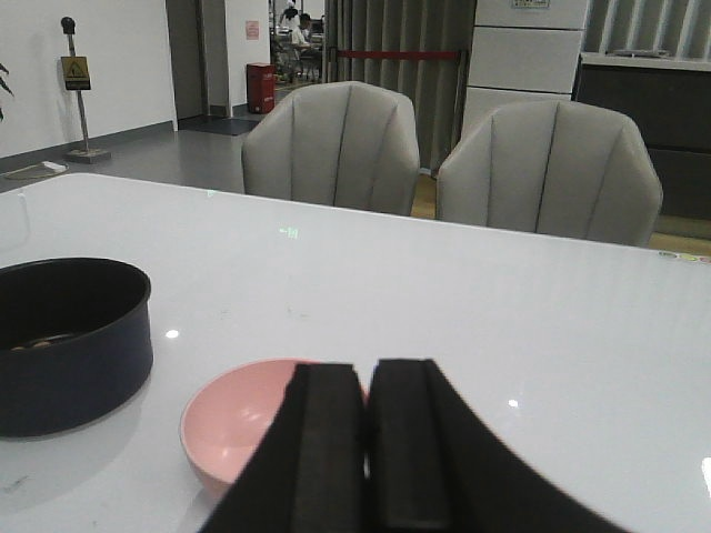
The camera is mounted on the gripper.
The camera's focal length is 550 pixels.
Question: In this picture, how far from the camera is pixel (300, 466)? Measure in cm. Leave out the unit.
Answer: 8.1

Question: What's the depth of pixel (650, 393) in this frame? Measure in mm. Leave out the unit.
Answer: 520

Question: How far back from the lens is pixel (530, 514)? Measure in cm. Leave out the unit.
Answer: 6.7

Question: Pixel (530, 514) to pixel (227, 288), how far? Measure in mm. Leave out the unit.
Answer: 644

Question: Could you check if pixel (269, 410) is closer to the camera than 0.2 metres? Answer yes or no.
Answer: no

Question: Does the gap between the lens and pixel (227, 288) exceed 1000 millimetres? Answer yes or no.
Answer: no

